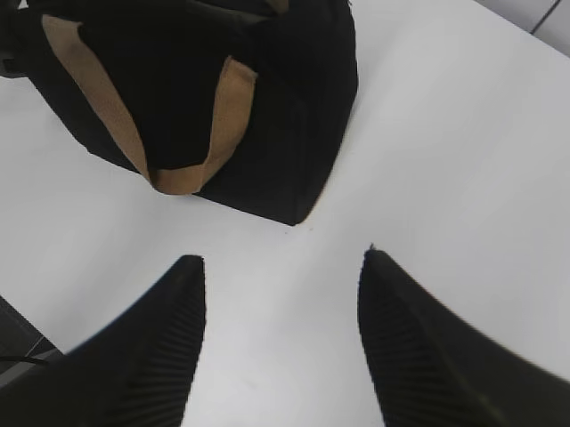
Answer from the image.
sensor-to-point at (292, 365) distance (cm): 40
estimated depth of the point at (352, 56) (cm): 37
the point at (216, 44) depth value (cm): 29
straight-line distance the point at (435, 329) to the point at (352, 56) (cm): 32
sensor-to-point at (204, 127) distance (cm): 35
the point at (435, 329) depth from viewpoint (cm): 8
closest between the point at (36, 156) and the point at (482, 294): point at (482, 294)
